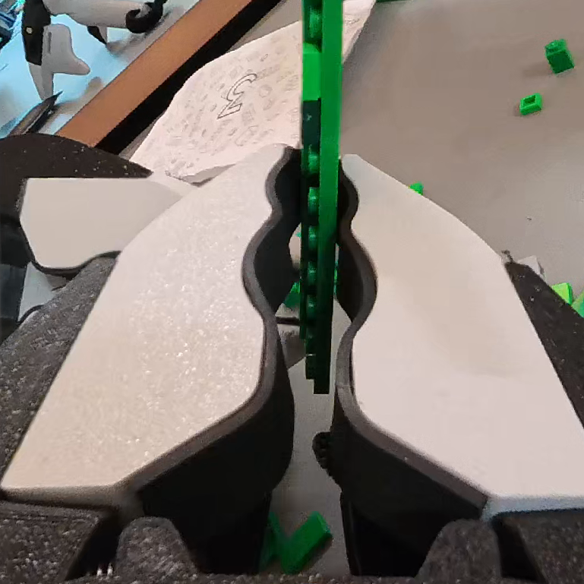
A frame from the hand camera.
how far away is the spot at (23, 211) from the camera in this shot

Approximately 178 millimeters.

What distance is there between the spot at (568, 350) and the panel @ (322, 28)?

It's about 61 millimeters.

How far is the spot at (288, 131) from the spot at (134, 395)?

Around 284 millimeters, point to point.

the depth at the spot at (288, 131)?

The depth is 339 millimeters.

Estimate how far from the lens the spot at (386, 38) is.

I'd estimate 352 millimeters.

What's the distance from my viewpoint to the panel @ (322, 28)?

Looks like 94 millimeters.

